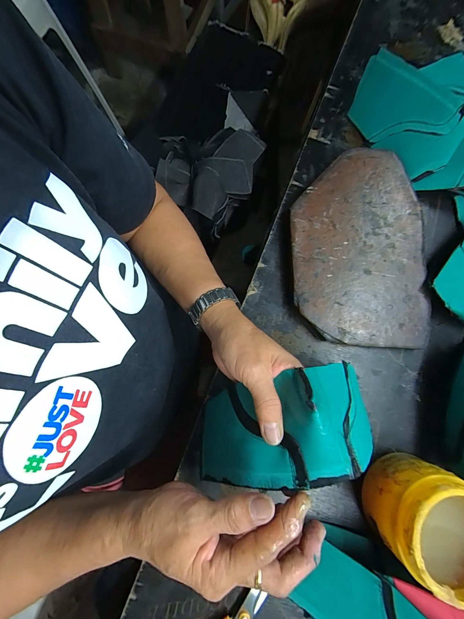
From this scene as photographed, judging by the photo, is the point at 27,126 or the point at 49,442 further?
the point at 49,442

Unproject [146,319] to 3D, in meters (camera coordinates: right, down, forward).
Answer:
(-0.082, 0.010, 0.248)

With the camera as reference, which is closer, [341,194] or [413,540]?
[413,540]

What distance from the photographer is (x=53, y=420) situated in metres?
0.18

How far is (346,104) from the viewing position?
1.243 ft

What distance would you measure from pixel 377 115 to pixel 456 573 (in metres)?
0.51

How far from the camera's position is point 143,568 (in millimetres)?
280

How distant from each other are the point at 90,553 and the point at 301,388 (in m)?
0.21

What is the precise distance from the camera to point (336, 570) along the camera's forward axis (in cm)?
25.9

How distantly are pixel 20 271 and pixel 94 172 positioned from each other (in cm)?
9.8

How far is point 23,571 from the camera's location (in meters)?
0.21

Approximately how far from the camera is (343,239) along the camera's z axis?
33.1cm

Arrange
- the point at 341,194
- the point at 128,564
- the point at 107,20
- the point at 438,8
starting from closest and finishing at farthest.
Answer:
1. the point at 341,194
2. the point at 438,8
3. the point at 128,564
4. the point at 107,20

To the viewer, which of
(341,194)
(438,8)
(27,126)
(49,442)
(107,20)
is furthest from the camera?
(107,20)

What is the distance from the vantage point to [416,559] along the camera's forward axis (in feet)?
0.70

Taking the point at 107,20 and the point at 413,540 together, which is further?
the point at 107,20

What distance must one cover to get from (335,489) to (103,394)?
0.28 m

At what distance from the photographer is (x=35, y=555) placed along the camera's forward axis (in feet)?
0.71

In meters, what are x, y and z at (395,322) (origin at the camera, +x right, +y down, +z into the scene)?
(0.199, 0.016, 0.315)

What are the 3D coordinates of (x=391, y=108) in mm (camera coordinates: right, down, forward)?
(208, -262, 337)

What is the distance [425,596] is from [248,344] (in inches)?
10.60

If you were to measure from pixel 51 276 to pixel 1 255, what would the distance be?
2.7 centimetres

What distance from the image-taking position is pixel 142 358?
0.813ft
